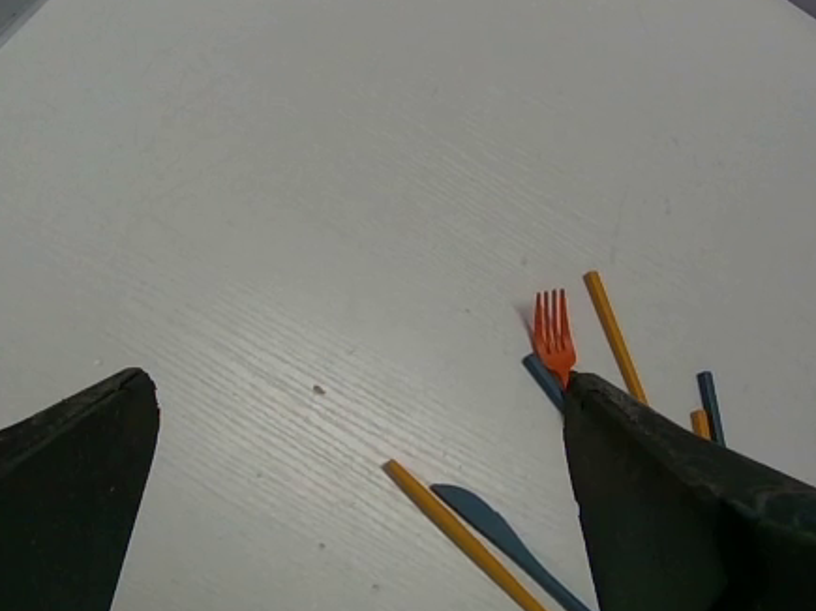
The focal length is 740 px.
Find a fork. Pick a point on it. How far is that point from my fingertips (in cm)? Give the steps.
Where the fingertips would meet: at (356, 388), depth ≈ 14.9 cm
Fork: at (550, 334), depth ≈ 44.0 cm
Forward = object depth − fingertip depth = 44.0 − 14.9 = 29.1 cm
Right of the fingertips ≈ 10.5 cm
Down from the fingertips ≈ 0.1 cm
Distance = √(forward² + right² + down²) = √(29.1² + 10.5² + 0.1²) = 30.9 cm
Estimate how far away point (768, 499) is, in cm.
8.1
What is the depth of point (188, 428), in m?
0.373
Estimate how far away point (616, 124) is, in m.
0.514
